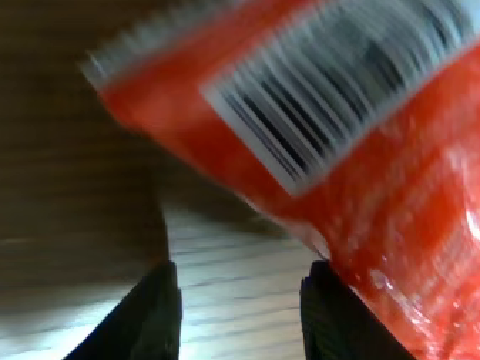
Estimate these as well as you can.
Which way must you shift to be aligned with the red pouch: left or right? Right
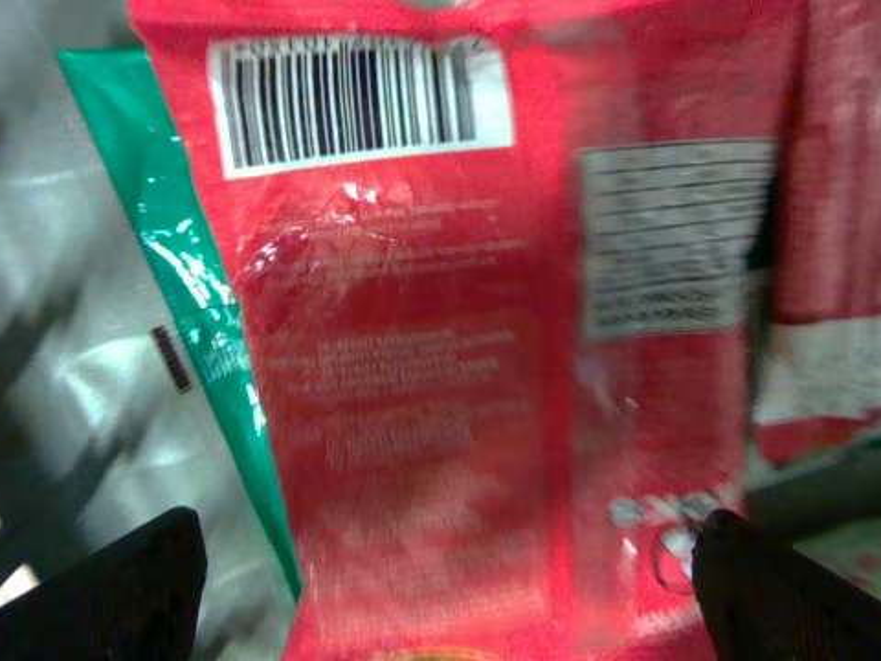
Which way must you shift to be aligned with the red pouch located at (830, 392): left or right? Right
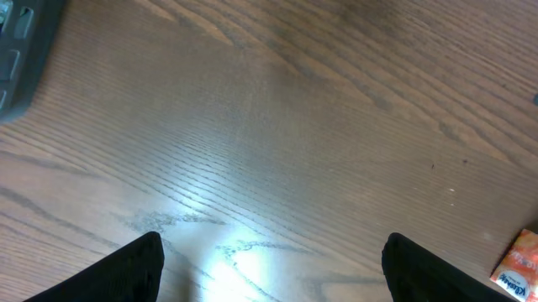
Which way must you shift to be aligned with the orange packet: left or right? Right
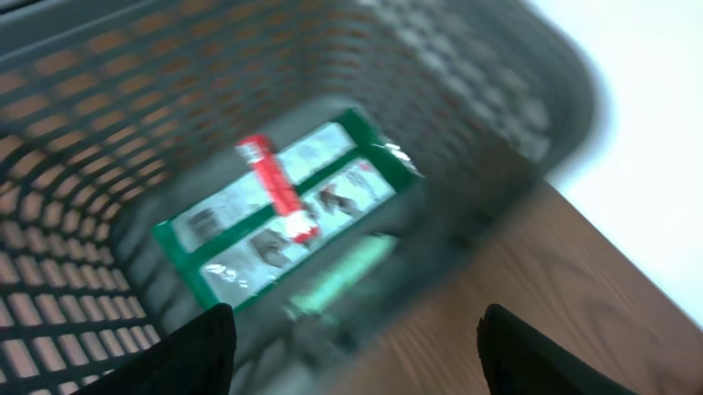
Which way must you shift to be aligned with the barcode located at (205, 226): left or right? Left
